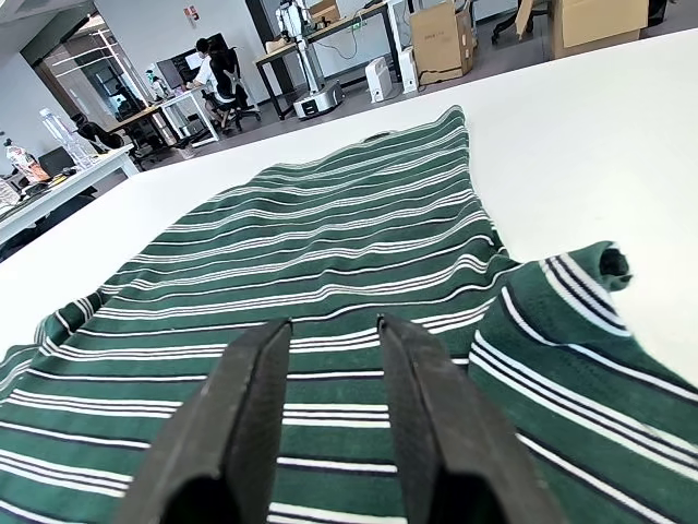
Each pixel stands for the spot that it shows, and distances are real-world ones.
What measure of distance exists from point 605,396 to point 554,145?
0.205m

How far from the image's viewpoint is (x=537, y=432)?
11.4 centimetres

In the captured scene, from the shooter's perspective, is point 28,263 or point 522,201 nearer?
point 522,201

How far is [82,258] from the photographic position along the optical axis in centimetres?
46.7

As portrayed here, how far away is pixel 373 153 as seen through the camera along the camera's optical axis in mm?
362

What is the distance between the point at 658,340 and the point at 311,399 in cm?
14.3

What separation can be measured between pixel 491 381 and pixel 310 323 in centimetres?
10.2

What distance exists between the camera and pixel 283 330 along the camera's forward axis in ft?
0.282

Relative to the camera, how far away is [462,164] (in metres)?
0.268

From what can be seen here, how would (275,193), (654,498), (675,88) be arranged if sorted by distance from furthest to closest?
(275,193), (675,88), (654,498)

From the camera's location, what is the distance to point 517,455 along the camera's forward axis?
59mm

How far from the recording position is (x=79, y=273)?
1.406ft

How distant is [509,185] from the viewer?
9.08 inches

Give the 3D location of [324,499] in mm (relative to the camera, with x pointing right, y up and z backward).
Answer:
(-8, -81, -125)

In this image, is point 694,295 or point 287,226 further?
point 287,226

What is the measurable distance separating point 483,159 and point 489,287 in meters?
0.150

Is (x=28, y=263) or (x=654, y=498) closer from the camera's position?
(x=654, y=498)

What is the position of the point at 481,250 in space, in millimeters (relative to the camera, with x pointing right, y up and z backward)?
(76, 18, -186)

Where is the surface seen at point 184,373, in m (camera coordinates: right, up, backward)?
(-0.098, -0.055, -0.201)

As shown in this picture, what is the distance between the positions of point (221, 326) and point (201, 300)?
1.94 inches

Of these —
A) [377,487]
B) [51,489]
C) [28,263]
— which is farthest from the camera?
[28,263]

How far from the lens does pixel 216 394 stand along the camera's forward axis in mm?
65

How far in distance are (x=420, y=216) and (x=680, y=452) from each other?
0.179 meters
